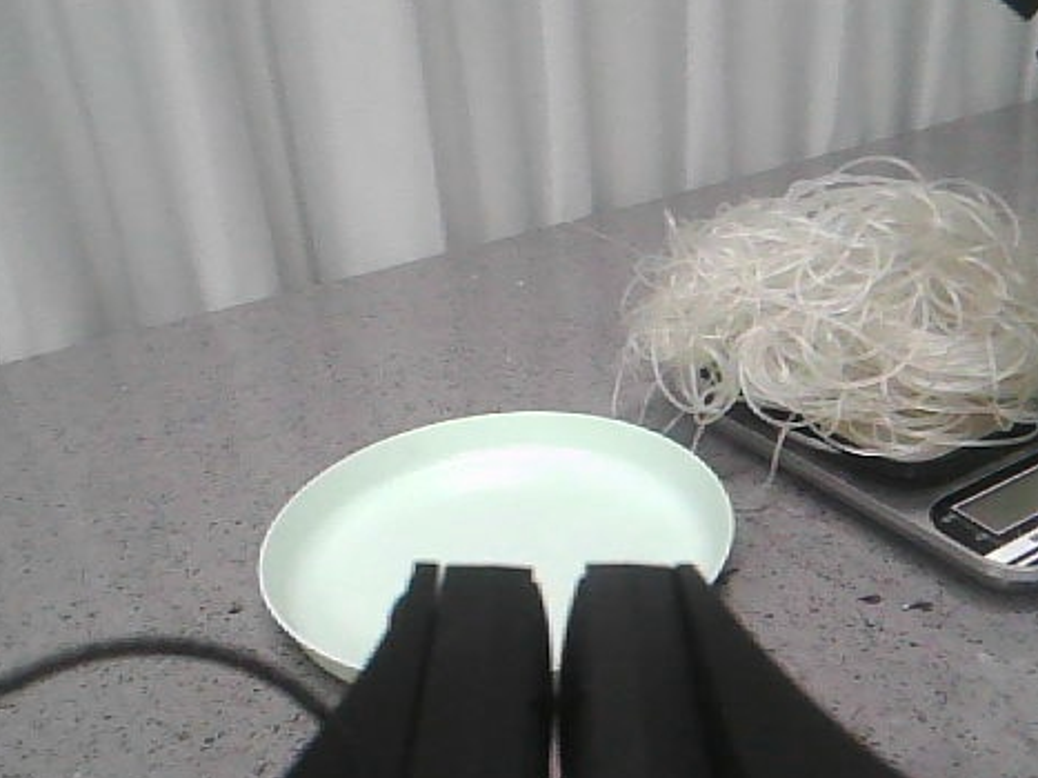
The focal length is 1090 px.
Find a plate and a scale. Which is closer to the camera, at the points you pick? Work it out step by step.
Plate: pixel (552, 492), depth ≈ 48.2 cm
Scale: pixel (1023, 512), depth ≈ 40.7 cm
Depths: 40.7 < 48.2
Answer: scale
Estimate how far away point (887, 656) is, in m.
0.373
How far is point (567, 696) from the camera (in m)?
0.097
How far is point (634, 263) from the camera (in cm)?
75.3
